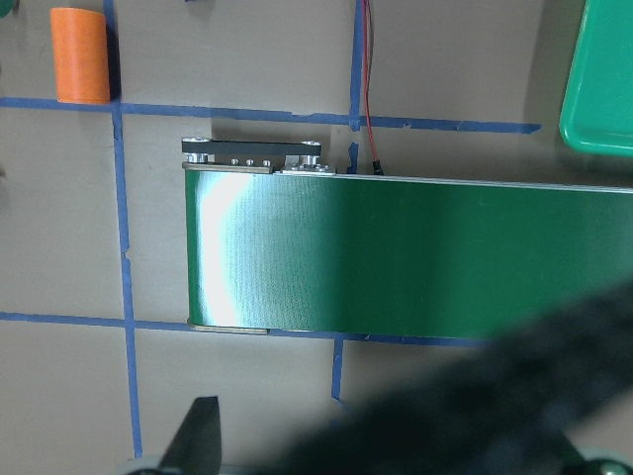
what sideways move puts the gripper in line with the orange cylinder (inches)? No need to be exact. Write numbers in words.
Left by nine inches
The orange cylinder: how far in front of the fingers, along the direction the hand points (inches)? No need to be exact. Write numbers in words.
Eleven inches
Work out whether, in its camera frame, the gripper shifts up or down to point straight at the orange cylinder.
Up
